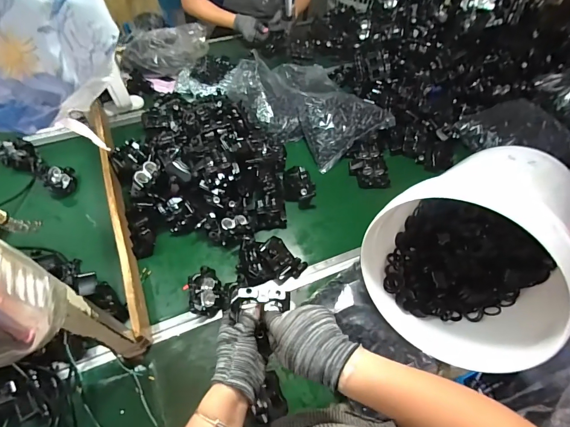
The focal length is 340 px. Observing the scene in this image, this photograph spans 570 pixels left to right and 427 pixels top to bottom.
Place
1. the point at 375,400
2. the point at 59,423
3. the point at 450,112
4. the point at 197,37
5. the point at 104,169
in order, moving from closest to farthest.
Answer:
1. the point at 375,400
2. the point at 59,423
3. the point at 104,169
4. the point at 450,112
5. the point at 197,37

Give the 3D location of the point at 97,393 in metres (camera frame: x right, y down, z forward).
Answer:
(-0.354, 0.340, 0.641)

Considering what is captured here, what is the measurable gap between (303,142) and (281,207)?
271 millimetres

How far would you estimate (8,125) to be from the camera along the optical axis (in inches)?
5.77

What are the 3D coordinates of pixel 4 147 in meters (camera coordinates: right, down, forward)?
(-0.728, -0.171, 0.882)

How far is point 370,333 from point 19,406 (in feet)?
2.070

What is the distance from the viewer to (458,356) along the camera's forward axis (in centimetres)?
55.3

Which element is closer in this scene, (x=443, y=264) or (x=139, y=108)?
(x=443, y=264)

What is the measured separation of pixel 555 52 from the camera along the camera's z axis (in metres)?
1.233

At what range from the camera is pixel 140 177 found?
31.46 inches

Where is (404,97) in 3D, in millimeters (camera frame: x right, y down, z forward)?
(350, -341, 997)

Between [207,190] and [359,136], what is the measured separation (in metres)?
0.451

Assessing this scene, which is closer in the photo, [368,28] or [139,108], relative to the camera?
[139,108]

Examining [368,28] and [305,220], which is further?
[368,28]

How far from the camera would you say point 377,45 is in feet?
3.287

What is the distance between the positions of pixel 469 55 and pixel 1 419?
1.408 m

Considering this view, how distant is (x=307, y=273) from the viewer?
0.792 m

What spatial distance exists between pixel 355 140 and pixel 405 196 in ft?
1.440

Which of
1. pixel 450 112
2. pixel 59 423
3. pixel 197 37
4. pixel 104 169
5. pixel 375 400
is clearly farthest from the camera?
pixel 197 37

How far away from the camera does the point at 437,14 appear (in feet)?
3.487

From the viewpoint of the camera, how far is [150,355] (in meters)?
0.686

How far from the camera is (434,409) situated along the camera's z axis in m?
0.367

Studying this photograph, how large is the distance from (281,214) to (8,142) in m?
0.741
